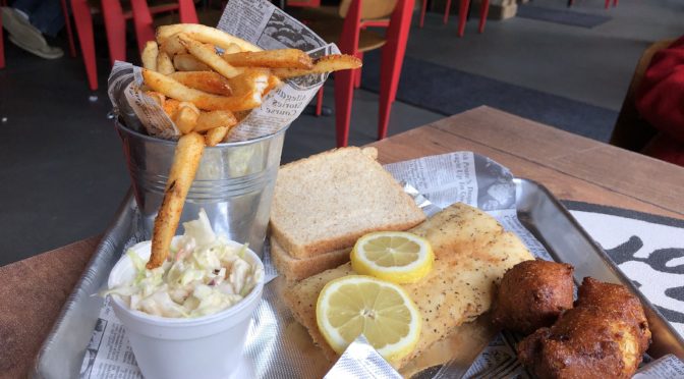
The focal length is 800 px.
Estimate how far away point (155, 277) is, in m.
0.483
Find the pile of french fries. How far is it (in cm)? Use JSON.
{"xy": [211, 99], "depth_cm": 51.7}
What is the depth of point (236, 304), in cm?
48.0
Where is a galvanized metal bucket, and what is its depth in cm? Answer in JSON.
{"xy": [213, 184], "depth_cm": 54.9}
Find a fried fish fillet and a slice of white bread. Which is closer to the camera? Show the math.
Fried fish fillet: at (446, 281), depth ≈ 57.0 cm
Slice of white bread: at (338, 201), depth ≈ 67.1 cm
Compare the depths: 57.0 < 67.1
Closer: fried fish fillet
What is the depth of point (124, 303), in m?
0.469
